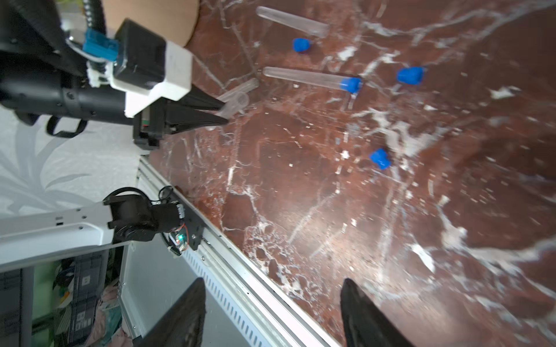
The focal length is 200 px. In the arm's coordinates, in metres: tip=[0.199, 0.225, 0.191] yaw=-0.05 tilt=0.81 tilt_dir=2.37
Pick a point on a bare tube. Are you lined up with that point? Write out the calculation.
Bare tube: pixel (315, 28)
Where the gripper would land if lowered vertically: (365, 224)
Error right in the picture ≈ -0.063 m
Error up in the picture ≈ 0.254 m
Picture right, in the arm's axes = (cos(yaw), sin(yaw)) = (cos(-0.05), sin(-0.05)) = (0.999, -0.050)
Picture up, in the arm's axes = (-sin(yaw), cos(yaw)) = (0.050, 0.999)
Move = error right · picture right + error up · picture up = -0.063 · (0.999, -0.050) + 0.254 · (0.050, 0.999) = (-0.050, 0.257) m
Goal = tip + move = (0.199, 0.225) + (-0.050, 0.257) = (0.149, 0.482) m
Length of the move = √((-0.050)² + 0.257²) = 0.262 m
Lined up (within 0.02 m)? 0.262 ≥ 0.02, so no
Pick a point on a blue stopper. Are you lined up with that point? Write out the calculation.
Blue stopper: pixel (410, 75)
Where the gripper would land if lowered vertically: (365, 224)
Error right in the picture ≈ 0.047 m
Error up in the picture ≈ 0.152 m
Picture right, in the arm's axes = (cos(yaw), sin(yaw)) = (cos(-0.05), sin(-0.05)) = (0.999, -0.050)
Picture up, in the arm's axes = (-sin(yaw), cos(yaw)) = (0.050, 0.999)
Move = error right · picture right + error up · picture up = 0.047 · (0.999, -0.050) + 0.152 · (0.050, 0.999) = (0.055, 0.149) m
Goal = tip + move = (0.199, 0.225) + (0.055, 0.149) = (0.254, 0.374) m
Length of the move = √(0.055² + 0.149²) = 0.159 m
Lined up (within 0.02 m)? 0.159 ≥ 0.02, so no
